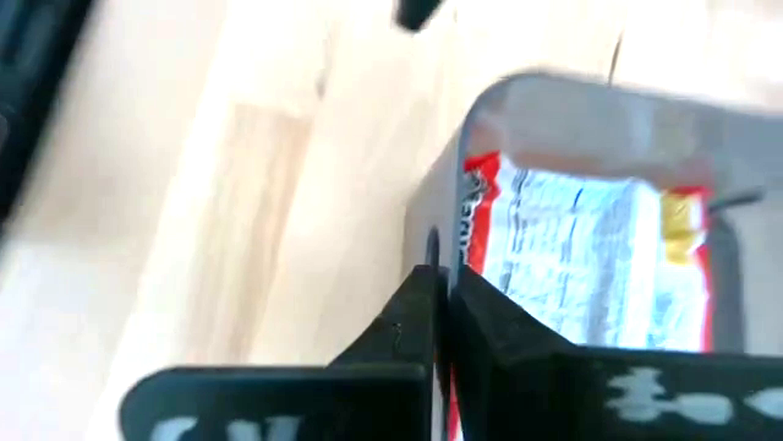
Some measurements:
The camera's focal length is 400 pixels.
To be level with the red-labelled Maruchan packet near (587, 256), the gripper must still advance 3.7 cm.
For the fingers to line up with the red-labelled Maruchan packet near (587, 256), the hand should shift 6.2 cm right.
